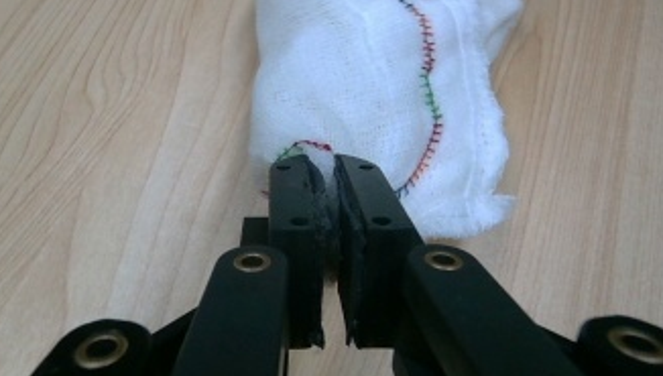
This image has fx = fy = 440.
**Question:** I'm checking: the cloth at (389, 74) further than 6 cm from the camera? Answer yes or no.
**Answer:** Yes

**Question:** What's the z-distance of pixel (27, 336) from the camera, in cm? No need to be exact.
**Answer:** 13 cm

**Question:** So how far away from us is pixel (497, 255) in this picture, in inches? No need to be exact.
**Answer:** 6 in

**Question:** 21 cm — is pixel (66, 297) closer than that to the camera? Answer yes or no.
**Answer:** Yes

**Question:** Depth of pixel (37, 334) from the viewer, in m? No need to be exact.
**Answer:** 0.13 m

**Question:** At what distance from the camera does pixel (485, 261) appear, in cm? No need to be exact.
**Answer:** 15 cm

